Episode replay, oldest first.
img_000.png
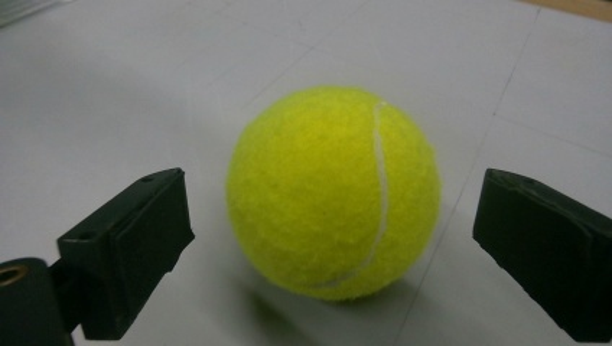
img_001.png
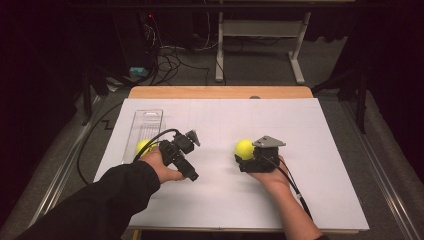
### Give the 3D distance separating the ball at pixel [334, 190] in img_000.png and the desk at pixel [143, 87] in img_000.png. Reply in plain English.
Around 16.4cm.

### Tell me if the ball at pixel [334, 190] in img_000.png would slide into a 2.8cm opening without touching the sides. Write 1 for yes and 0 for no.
0

